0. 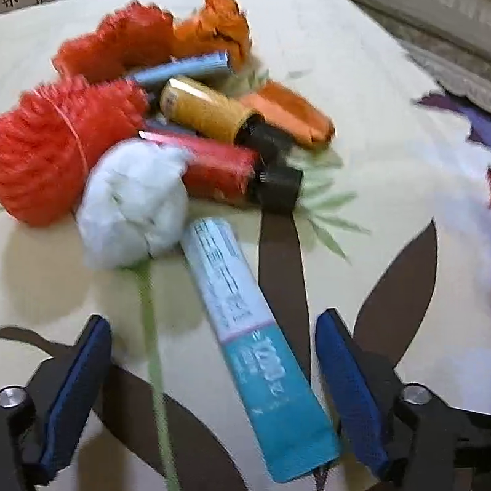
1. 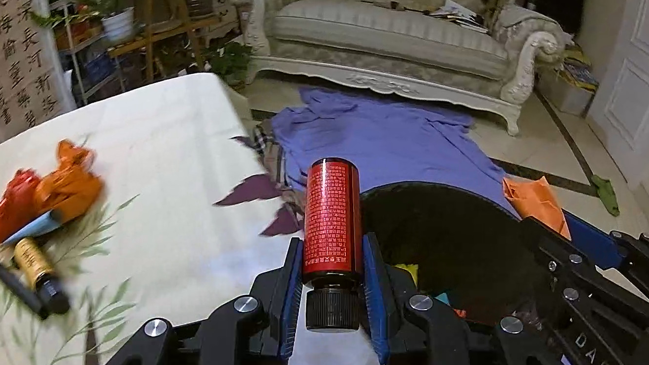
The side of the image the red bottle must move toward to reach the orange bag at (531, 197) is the right.
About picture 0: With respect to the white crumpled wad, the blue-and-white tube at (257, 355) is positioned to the right in the frame.
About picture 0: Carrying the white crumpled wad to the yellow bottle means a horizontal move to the right in the frame.
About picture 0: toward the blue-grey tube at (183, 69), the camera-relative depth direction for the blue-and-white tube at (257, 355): farther
